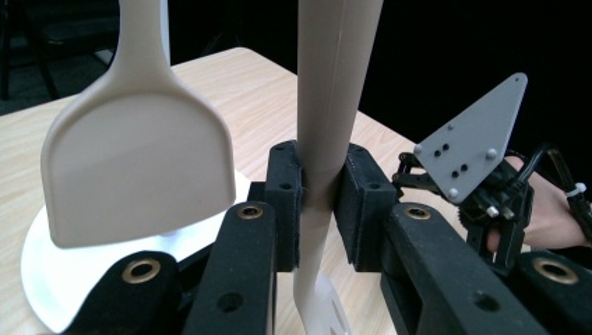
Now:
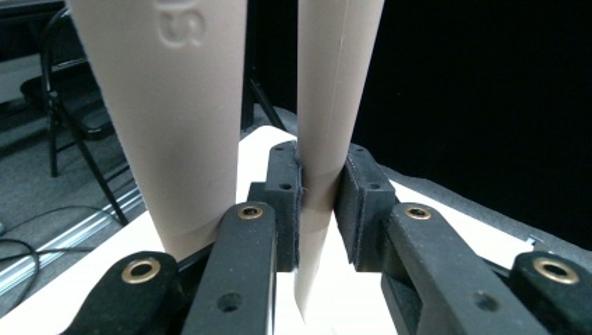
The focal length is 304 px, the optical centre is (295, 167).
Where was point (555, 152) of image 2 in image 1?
[517, 142]
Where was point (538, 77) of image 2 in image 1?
[513, 64]
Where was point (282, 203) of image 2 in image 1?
on the gripper
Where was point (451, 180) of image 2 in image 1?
hidden
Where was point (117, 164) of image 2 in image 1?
hidden
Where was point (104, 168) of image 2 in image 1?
hidden
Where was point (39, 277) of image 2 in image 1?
out of view
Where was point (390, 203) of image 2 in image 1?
on the gripper
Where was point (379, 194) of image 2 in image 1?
on the gripper
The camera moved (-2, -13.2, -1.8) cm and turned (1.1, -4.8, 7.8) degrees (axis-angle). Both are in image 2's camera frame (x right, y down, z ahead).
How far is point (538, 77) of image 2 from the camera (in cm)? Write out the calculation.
Match in image 1: (513, 64)
Lens distortion: small
Without the rotation = (513, 64) rotated by (-1.1, 4.8, -7.8) degrees = (535, 32)
Disparity in y = 32 - 77 = -45 px
Pixels from centre = 32 - 167 = -135 px
Depth = (focal length × move down - pixels from centre × move ahead) / disparity = (304 × (-13.2) - (-135) × (-1.8)) / (-45) = (-4012.8 - 243) / (-45) = -4255.8 / (-45) = 94.6 cm
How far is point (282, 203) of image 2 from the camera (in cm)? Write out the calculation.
Match in image 1: it moves with the camera, so can't triangulate
Estimated depth ≈ 8.2 cm
